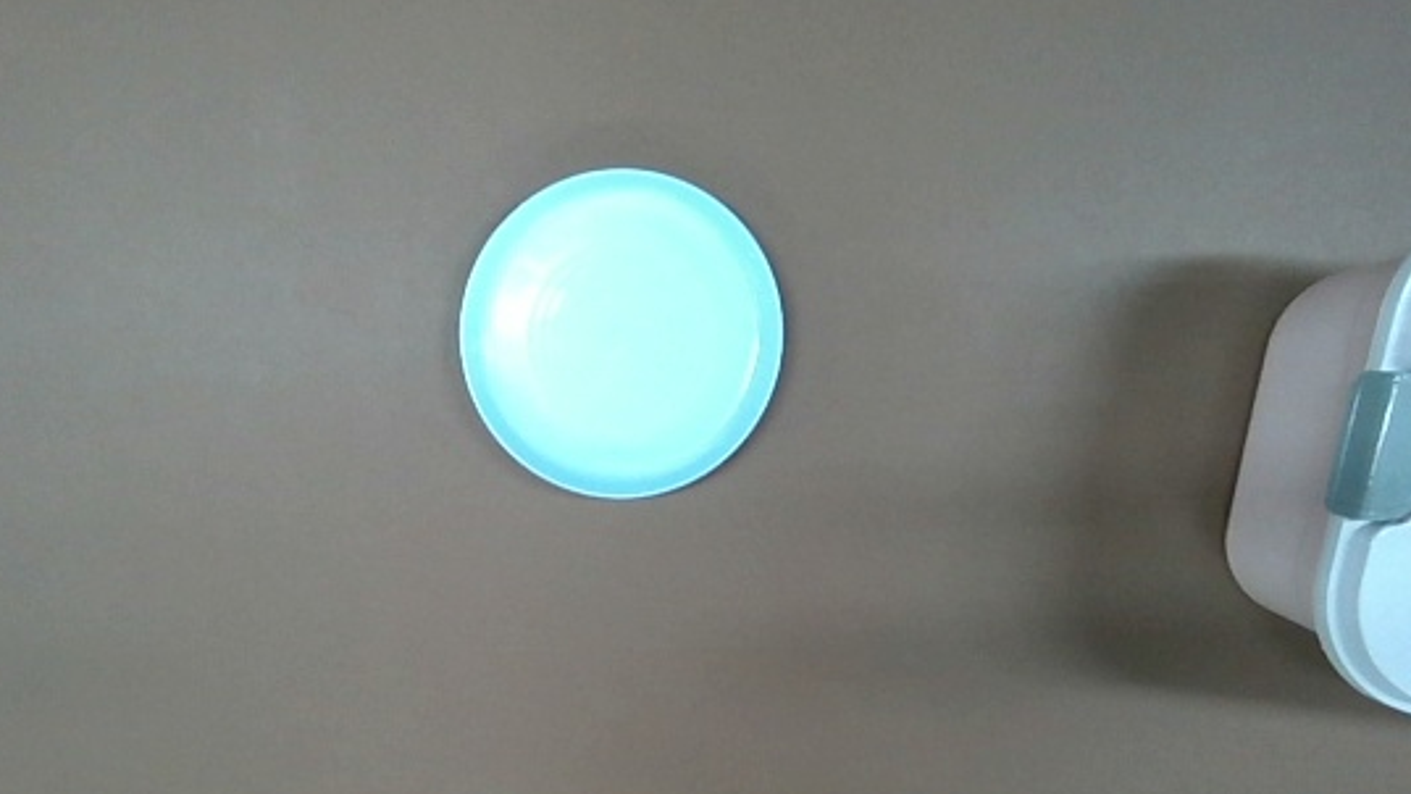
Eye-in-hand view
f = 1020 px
[request] width of the blue plate? (Unit: millimeters) Answer in a sentence.
[reply] The blue plate has a width of 184 mm.
[request] what depth is the blue plate at
(Unit: millimeters) Answer in a sentence.
[reply] The image puts the blue plate at a depth of 589 mm.
